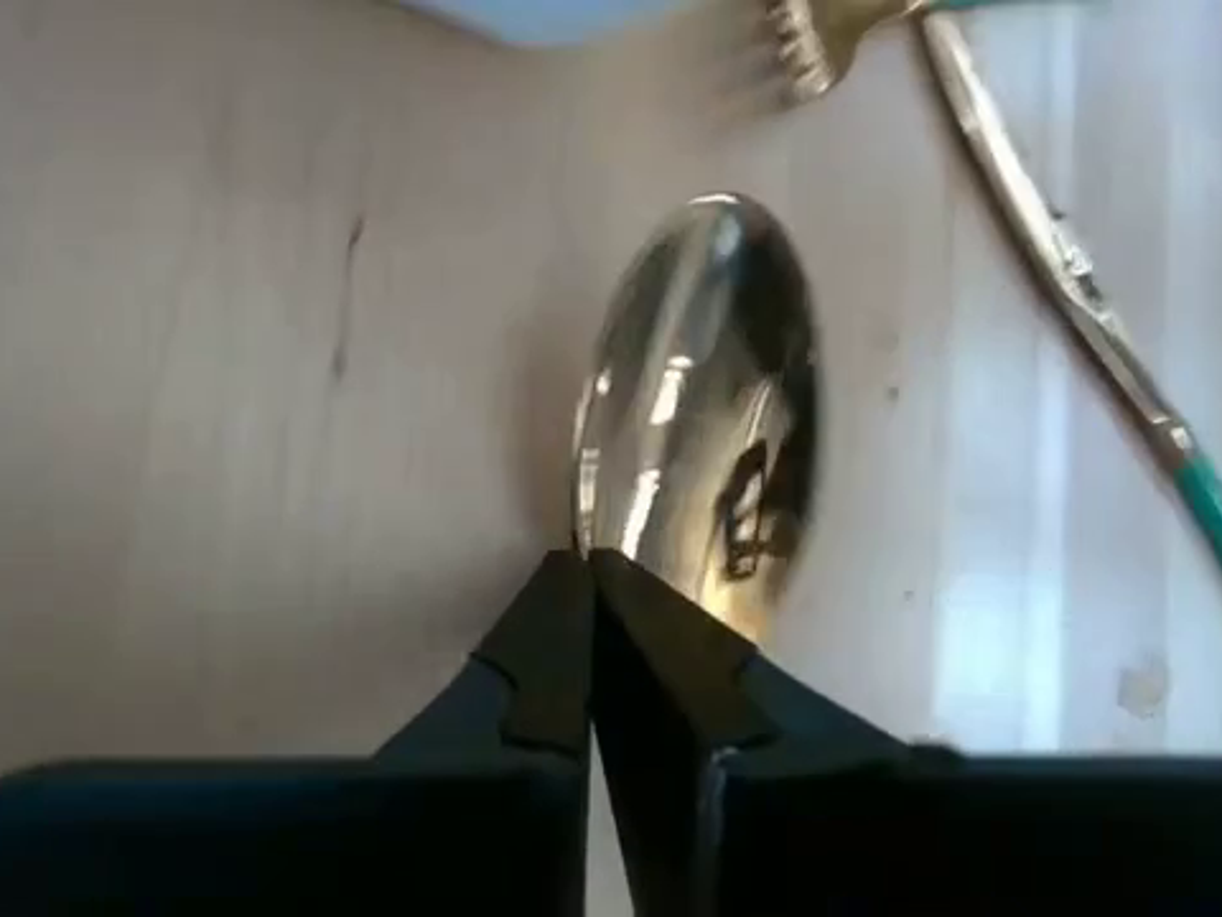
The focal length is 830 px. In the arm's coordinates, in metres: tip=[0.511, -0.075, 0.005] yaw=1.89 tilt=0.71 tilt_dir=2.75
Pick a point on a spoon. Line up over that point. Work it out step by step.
Spoon: pixel (696, 421)
Going straight down, the gripper lands at: (572, 595)
Offset right in the picture ≈ 0.016 m
Offset up in the picture ≈ 0.024 m
Picture right, in the arm's axes = (cos(yaw), sin(yaw)) = (cos(1.89), sin(1.89)) = (-0.314, 0.949)
Picture up, in the arm's axes = (-sin(yaw), cos(yaw)) = (-0.949, -0.314)
Move = offset right · picture right + offset up · picture up = 0.016 · (-0.314, 0.949) + 0.024 · (-0.949, -0.314) = (-0.028, 0.008) m
New position = tip + move = (0.511, -0.075) + (-0.028, 0.008) = (0.483, -0.067) m
Length of the move = √((-0.028)² + 0.008²) = 0.029 m
Lined up before moving (within 0.02 m)? 0.029 ≥ 0.02, so no
